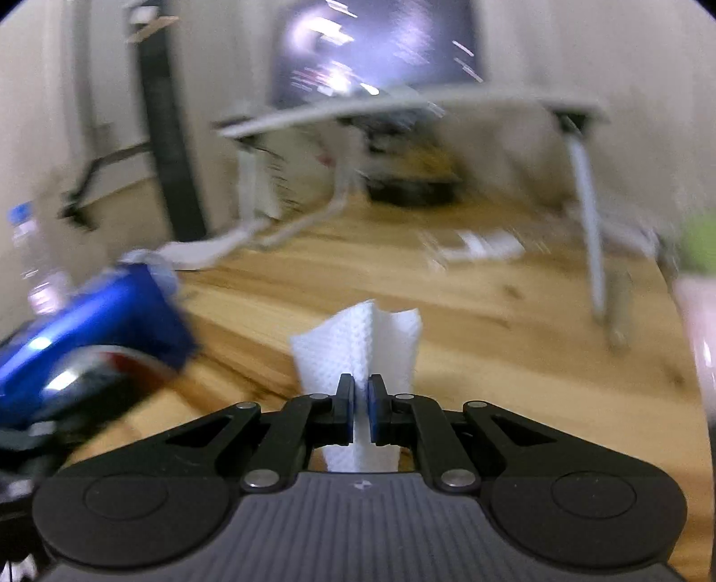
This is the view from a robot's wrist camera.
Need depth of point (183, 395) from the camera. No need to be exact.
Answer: 26 centimetres
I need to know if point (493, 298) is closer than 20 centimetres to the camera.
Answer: nope
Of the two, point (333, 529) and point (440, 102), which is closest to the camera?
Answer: point (333, 529)
